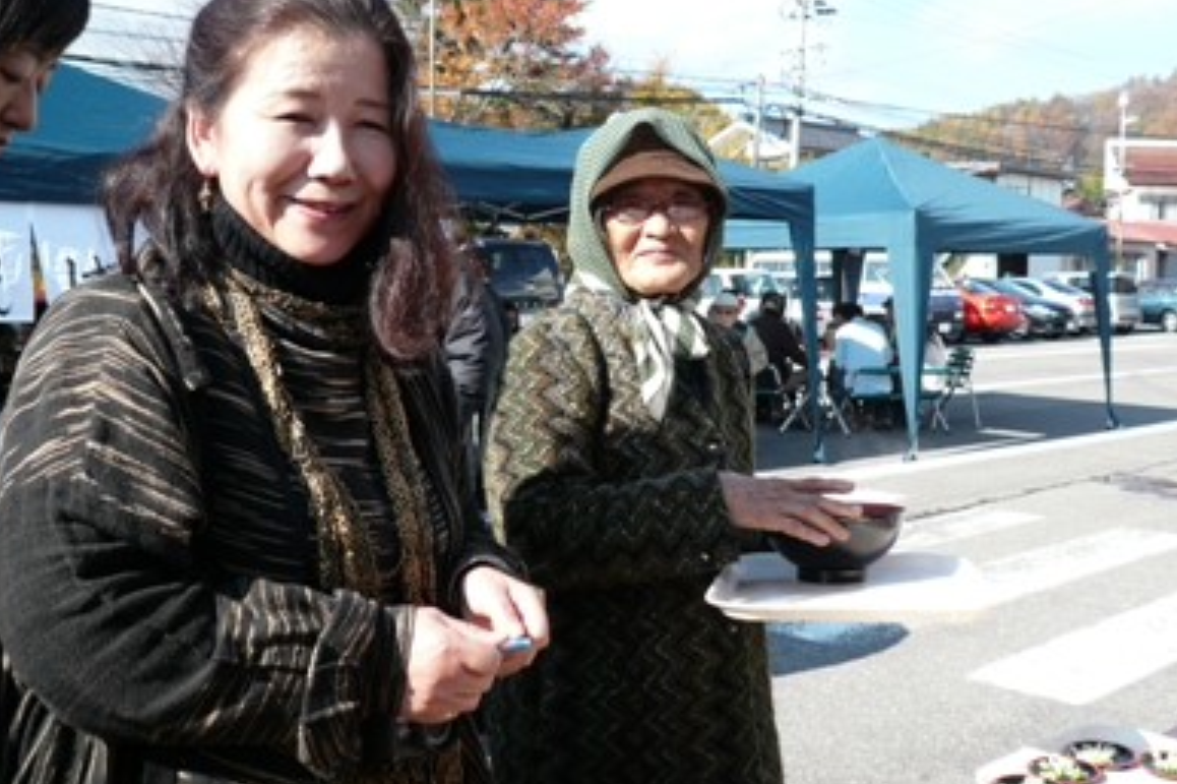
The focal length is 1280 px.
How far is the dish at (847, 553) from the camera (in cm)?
142.0
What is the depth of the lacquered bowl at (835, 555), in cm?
142.0
